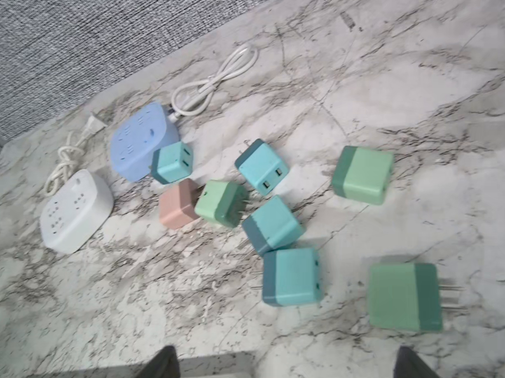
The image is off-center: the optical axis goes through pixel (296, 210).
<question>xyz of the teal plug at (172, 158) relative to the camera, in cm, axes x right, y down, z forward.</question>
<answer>(-14.5, -5.5, 34.8)</answer>
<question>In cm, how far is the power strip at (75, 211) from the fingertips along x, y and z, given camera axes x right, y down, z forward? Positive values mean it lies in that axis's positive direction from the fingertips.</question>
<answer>(-28.5, -4.3, 27.9)</answer>
